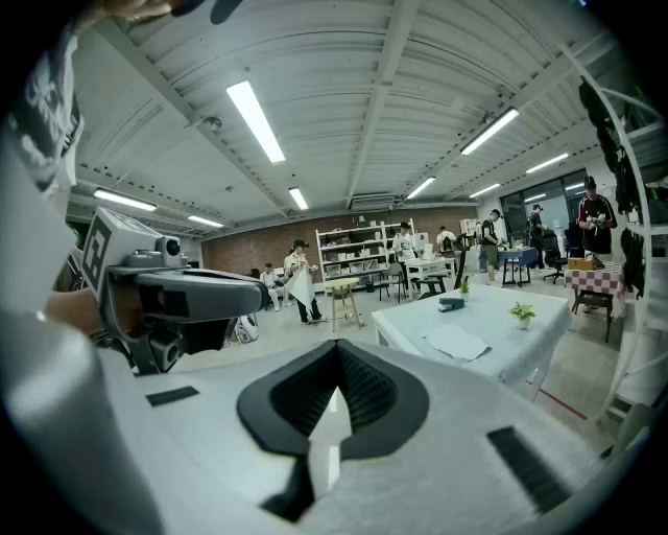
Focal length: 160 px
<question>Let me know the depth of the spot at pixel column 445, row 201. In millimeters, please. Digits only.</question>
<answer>4681</answer>
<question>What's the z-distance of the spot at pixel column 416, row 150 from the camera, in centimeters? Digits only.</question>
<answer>250.3</answer>
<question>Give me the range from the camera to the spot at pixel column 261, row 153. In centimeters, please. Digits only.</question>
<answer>213.5</answer>
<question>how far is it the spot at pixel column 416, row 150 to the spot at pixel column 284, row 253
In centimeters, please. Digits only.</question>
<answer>443.7</answer>
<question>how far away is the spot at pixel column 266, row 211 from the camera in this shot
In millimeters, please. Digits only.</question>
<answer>4540</answer>
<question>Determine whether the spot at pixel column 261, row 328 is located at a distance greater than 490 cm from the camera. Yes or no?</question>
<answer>no</answer>
